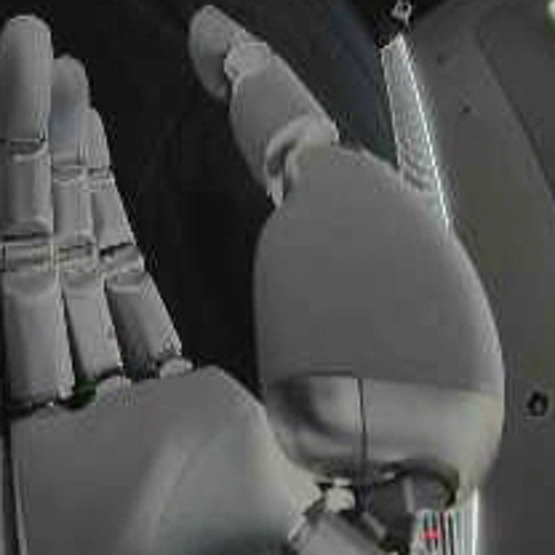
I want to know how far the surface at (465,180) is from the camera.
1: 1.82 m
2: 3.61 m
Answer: 1
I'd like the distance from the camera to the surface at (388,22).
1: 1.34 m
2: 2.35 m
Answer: 2
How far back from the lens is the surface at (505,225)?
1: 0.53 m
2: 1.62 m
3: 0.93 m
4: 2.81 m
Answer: 2
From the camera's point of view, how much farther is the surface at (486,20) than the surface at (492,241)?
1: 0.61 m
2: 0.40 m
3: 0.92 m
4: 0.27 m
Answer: 4
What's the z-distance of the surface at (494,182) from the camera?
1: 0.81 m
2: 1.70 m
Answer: 2
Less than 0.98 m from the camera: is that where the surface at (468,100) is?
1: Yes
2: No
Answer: 2
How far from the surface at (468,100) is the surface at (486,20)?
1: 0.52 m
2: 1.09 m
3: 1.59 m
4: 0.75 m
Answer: 1
